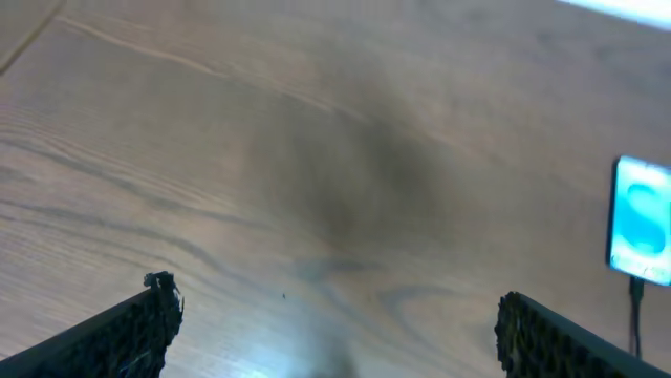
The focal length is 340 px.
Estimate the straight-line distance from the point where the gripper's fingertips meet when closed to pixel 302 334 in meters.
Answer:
0.31

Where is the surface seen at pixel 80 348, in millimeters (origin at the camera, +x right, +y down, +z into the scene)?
(-49, 30, 64)

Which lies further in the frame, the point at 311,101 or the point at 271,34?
the point at 271,34

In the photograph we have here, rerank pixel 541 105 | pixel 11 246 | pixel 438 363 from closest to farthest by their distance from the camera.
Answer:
pixel 438 363 → pixel 11 246 → pixel 541 105

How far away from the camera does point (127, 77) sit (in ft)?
1.57

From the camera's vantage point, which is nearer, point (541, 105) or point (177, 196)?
point (177, 196)

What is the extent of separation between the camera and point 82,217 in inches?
16.03

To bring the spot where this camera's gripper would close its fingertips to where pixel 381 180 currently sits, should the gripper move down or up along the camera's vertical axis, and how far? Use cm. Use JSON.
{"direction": "up", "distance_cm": 4.6}

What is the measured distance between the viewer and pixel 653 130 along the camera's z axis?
1.591 ft

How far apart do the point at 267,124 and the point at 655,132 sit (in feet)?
1.81

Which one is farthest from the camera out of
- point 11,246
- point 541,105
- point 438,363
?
point 541,105

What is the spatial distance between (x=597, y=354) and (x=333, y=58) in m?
0.50

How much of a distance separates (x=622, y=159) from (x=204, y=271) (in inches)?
22.36

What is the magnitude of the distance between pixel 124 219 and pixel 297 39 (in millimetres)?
345

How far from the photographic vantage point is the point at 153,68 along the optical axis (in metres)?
0.48

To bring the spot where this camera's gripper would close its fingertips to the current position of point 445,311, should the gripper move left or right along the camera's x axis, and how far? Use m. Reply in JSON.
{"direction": "right", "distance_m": 0.123}

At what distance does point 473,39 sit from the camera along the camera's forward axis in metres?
0.53

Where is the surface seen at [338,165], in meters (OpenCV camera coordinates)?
(0.000, -0.031, 0.444)

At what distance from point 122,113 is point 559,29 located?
67.3 centimetres

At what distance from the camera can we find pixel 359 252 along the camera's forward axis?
0.41 m

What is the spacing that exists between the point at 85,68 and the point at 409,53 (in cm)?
47.0

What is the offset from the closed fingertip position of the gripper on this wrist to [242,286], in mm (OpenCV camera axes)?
(-108, 77, 293)

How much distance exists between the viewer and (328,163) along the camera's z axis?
44.5 cm

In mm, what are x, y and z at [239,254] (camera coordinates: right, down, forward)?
(-116, 77, 400)

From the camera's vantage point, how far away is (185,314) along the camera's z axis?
37.6 centimetres

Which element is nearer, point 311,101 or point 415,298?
point 415,298

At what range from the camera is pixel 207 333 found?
0.37 metres
